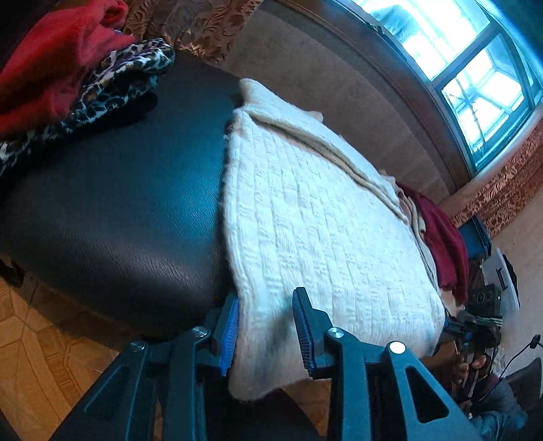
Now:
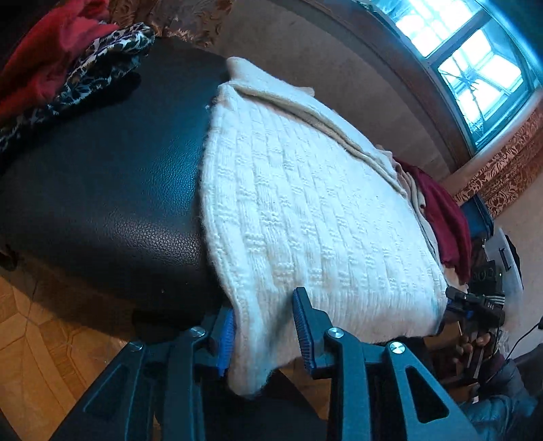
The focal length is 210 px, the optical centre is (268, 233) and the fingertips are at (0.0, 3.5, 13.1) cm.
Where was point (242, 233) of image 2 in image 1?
[264, 276]
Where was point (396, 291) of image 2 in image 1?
[397, 321]
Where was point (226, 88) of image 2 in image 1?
[242, 114]
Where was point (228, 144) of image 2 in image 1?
[247, 179]
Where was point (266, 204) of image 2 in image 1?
[284, 245]
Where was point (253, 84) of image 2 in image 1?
[267, 111]
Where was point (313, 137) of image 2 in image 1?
[323, 168]
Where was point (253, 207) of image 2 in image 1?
[273, 248]
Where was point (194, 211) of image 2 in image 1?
[218, 250]
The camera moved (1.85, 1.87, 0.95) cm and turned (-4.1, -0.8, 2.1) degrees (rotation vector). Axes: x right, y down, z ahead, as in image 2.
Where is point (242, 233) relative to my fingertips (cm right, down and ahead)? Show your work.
Same point in image 1: (264, 276)
Lens distortion: small
Corrected for the turn = (264, 276) rotated by (4.1, 0.8, -2.1) degrees = (268, 261)
Disparity in y = 261 - 233 = 28 px
Pixels from centre = 261 - 233 = 28 px
Depth = (focal length * move down - pixels from centre * move ahead) / disparity = (210 * 1.87 - 28 * 0.95) / 28 = (392.7 - 26.6) / 28 = 366.1 / 28 = 13.1 cm
Right of the camera = (x - centre x) * depth / focal length = (242 - 268) * 13.1 / 210 = -1.6 cm
Down from the camera = (y - centre y) * depth / focal length = (233 - 233) * 13.1 / 210 = 0.0 cm
Offset = (right, down, depth) - fingertips = (-1.6, 0.0, 13.1) - (0.0, 3.5, 13.1) = (-1.6, -3.5, 0.0) cm
If I closed now, would that point be between the fingertips? no
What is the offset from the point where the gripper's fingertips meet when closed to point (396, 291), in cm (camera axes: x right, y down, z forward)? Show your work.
Same point in image 1: (397, 321)
Lens distortion: too large to triangulate
Estimated depth ~ 18.7 cm
Right of the camera ~ 13.7 cm
Down from the camera ~ 6.3 cm
Offset = (right, down, depth) - fingertips = (13.7, 6.3, 18.7) - (0.0, 3.5, 13.1) = (13.7, 2.8, 5.6) cm
If I closed now, would that point be between the fingertips? no
